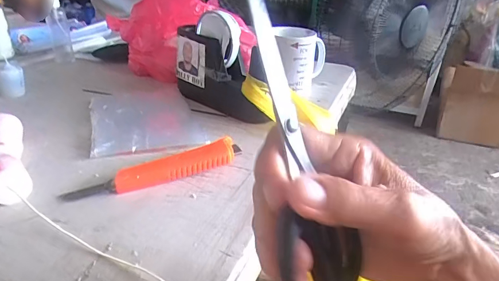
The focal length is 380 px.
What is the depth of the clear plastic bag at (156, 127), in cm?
53.2
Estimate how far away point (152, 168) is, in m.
0.377
